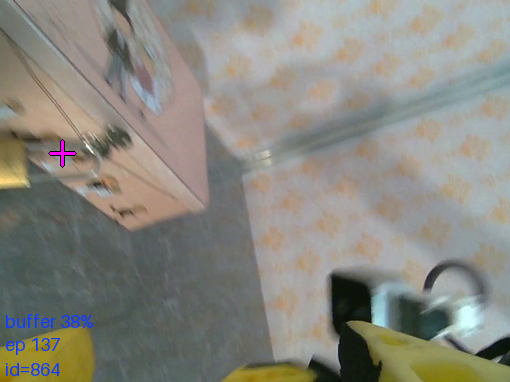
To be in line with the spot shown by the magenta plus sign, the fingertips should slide 11 cm to the left.
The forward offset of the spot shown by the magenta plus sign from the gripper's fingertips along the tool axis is 18 cm.
